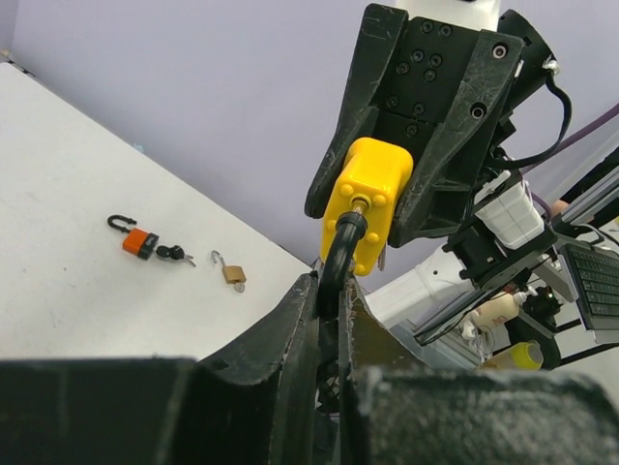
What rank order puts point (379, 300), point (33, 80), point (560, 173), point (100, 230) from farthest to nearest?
point (33, 80), point (560, 173), point (100, 230), point (379, 300)

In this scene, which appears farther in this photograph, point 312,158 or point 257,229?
point 257,229

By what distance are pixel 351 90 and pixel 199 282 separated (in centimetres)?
57.9

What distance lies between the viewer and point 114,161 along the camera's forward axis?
2.634 feet

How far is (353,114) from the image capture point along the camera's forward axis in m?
0.20

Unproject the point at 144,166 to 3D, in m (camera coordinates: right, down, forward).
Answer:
(-0.316, -0.128, 0.836)

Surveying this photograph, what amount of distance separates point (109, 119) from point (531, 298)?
52.53 inches

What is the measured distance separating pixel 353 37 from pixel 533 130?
361mm

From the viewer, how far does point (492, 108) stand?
19.1 centimetres

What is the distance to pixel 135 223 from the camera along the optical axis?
0.73 m

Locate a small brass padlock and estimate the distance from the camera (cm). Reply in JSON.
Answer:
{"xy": [232, 273], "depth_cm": 76.4}

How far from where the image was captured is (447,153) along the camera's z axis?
182mm

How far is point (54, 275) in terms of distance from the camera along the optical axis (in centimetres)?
60.0

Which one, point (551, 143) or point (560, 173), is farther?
point (560, 173)

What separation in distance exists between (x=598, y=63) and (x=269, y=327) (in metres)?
0.80

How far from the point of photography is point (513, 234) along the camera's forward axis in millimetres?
483

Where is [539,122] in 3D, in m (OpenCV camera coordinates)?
(0.412, -0.197, 0.716)

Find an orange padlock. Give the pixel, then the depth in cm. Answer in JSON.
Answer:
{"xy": [135, 241], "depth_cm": 69.1}

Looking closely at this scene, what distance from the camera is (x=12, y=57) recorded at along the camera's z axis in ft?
2.90
